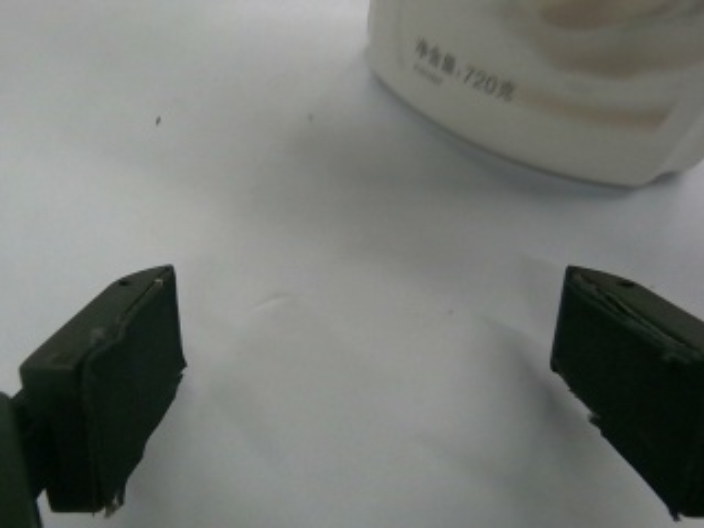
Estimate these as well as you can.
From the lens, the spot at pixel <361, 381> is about 10.8 centimeters away.
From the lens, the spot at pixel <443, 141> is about 14.3 centimeters away.
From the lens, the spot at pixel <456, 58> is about 12.0 centimeters away.
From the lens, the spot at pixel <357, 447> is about 10.2 centimeters away.
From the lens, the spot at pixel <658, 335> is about 7.0 centimeters away.
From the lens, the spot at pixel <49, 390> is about 5.8 centimeters away.
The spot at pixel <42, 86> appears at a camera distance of 15.5 centimeters.
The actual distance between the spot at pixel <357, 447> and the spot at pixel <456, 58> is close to 9.5 centimeters.
